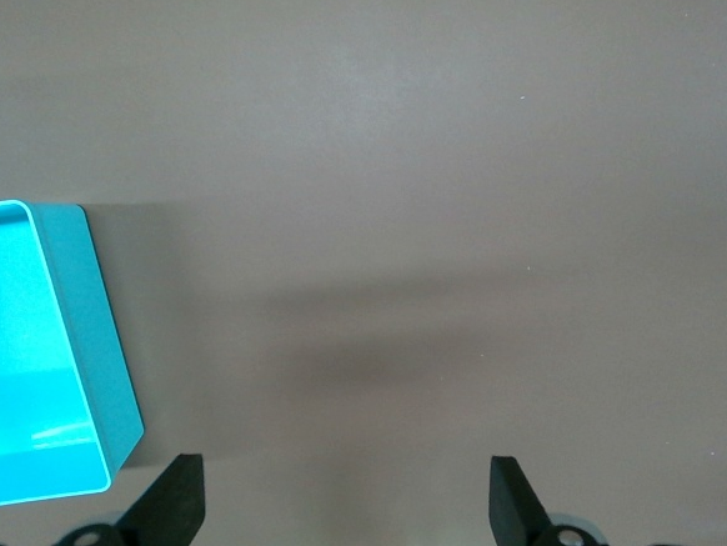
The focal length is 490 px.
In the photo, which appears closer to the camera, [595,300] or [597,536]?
[595,300]

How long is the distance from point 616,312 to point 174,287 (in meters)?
0.540

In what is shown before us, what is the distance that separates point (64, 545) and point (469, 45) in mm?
548

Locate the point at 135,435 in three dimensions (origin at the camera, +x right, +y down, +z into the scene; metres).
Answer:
(-0.282, 0.201, 0.602)

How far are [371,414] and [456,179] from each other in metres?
0.311

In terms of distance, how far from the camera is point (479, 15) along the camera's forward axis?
51.6 cm

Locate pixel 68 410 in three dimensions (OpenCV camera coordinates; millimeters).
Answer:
(-382, 178, 631)

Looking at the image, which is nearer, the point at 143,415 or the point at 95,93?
the point at 95,93

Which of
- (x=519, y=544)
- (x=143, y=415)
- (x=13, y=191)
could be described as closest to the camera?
(x=519, y=544)

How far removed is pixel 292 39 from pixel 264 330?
334 millimetres

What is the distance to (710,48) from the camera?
0.515 metres

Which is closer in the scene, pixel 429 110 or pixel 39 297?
pixel 429 110

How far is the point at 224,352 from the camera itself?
60.6 cm

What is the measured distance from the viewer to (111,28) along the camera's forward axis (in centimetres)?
52.9

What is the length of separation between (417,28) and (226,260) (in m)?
0.338

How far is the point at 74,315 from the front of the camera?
1.685 feet

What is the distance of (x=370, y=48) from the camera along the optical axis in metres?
0.526

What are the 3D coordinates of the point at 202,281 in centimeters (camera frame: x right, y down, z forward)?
(-19.2, 1.1, 58.7)

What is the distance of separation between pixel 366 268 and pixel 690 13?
44.7cm

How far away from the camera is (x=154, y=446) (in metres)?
0.637

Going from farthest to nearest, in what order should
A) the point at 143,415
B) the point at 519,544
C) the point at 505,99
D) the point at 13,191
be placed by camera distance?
1. the point at 143,415
2. the point at 13,191
3. the point at 505,99
4. the point at 519,544

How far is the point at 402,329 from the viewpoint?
0.593 metres

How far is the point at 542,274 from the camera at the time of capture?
57.4 centimetres
